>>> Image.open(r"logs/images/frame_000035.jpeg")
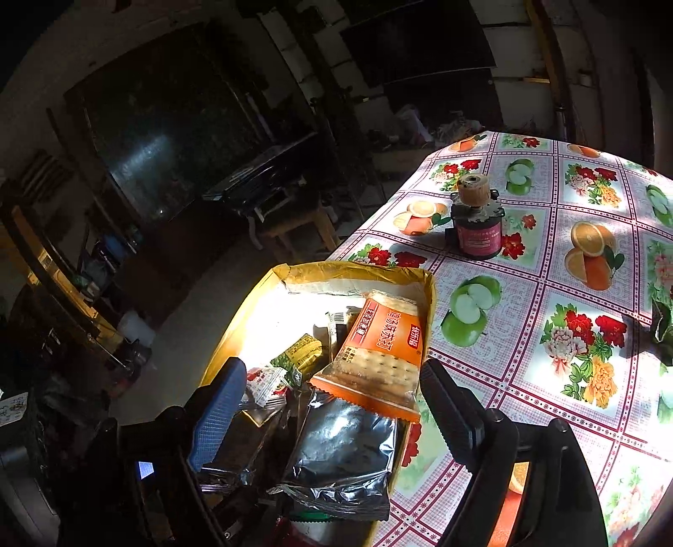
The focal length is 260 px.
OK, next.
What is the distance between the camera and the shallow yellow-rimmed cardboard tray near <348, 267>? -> Close to 26.9 cm.
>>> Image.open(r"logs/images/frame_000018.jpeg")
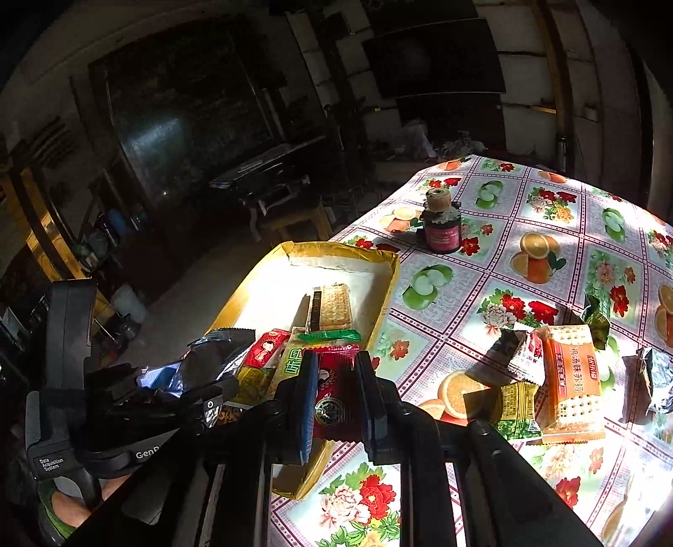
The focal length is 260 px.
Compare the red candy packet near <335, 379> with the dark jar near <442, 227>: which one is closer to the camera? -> The red candy packet.
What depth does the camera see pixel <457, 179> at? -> That's 45.8 cm.
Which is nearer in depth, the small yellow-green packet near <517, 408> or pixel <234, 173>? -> The small yellow-green packet near <517, 408> is nearer the lens.
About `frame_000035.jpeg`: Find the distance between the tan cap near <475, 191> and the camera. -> Approximately 20.3 cm.
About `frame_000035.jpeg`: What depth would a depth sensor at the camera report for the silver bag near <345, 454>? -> That's 12.8 cm.
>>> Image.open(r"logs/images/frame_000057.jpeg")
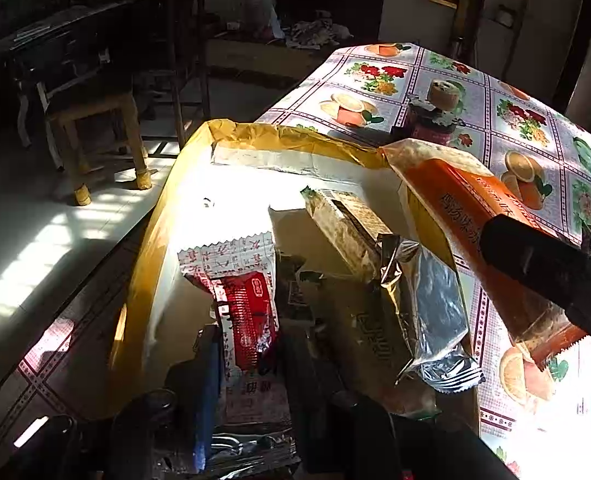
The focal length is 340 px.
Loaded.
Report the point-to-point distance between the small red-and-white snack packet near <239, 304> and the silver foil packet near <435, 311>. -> Approximately 10.3 cm.
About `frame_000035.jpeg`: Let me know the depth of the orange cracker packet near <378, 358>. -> The orange cracker packet near <378, 358> sits about 16.5 cm away.
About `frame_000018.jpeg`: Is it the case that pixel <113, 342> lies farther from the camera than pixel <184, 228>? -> no
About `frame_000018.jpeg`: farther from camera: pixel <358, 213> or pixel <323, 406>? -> Pixel <358, 213> is farther.
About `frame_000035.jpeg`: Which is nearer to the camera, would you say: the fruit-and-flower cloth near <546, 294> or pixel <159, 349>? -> It's the fruit-and-flower cloth near <546, 294>.
